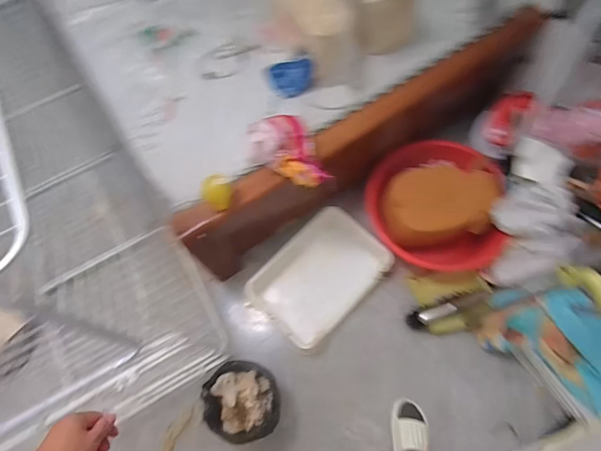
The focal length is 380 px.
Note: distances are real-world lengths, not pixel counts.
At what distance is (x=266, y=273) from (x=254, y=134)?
0.60 metres

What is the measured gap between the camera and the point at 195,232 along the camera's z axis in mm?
1136

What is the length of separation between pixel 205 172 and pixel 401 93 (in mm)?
748

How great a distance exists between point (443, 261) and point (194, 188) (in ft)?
3.25

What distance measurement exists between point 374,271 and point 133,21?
1289 millimetres

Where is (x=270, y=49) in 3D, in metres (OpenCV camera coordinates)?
(-0.107, -0.628, 1.353)

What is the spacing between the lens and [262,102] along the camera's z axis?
1292mm

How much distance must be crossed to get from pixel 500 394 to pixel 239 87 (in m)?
1.43

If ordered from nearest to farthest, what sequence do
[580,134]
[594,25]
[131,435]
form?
[594,25] < [580,134] < [131,435]

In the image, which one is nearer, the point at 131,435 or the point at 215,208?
the point at 215,208

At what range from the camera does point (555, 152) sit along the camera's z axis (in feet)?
4.06

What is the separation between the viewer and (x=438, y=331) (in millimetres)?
1408

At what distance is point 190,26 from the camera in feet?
4.65

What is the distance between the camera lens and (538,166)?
4.275ft

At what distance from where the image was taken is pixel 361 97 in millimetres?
1287

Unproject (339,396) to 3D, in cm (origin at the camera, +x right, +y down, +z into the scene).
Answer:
(14.5, 63.5, 141.1)

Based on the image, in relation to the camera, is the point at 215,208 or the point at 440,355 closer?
the point at 215,208

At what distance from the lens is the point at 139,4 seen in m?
1.44

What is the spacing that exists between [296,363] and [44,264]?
108.7 cm

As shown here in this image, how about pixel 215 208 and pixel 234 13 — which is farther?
pixel 234 13

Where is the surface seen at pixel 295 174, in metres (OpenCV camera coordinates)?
(-0.015, -0.156, 1.148)

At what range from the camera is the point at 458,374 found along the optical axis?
1394 mm

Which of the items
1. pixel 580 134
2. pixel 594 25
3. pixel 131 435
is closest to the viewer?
pixel 594 25
